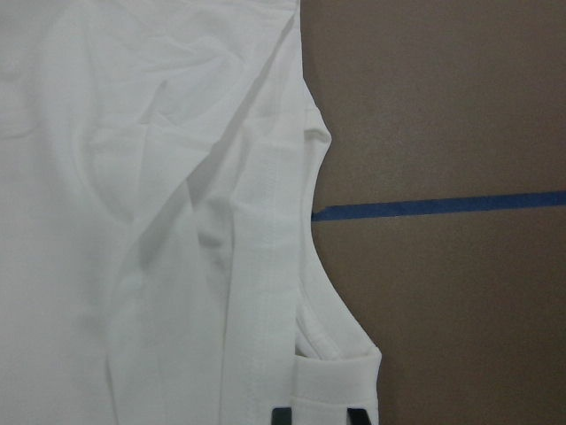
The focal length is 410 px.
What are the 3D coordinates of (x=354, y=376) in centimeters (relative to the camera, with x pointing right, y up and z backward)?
(3.5, -8.1, -20.1)

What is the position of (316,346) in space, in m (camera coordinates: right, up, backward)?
(0.017, -0.069, -0.211)

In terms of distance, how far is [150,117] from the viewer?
0.292 m

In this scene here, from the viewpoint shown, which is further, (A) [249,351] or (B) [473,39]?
(B) [473,39]

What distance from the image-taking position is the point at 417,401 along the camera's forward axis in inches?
8.09

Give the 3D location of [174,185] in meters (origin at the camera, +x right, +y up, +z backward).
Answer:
(-0.068, 0.017, -0.257)

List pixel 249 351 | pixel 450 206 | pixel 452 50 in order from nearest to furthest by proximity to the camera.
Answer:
pixel 249 351, pixel 450 206, pixel 452 50

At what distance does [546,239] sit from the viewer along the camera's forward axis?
0.794 feet

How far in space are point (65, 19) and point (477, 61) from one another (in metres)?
0.347

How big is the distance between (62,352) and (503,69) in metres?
0.348

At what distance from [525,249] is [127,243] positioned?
234mm

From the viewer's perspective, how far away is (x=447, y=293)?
0.755 ft

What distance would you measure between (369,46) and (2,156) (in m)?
0.285

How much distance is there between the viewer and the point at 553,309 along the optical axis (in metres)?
0.223

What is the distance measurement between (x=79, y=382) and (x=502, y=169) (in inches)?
11.00

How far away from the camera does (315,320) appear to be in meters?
0.218

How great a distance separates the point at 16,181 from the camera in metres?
0.275

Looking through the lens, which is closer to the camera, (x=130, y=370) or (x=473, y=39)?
(x=130, y=370)

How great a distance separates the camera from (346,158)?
0.275 metres

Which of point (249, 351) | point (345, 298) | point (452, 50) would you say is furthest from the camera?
point (452, 50)

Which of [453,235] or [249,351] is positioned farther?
[453,235]

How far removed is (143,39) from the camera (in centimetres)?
34.0

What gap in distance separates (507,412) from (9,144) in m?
0.354
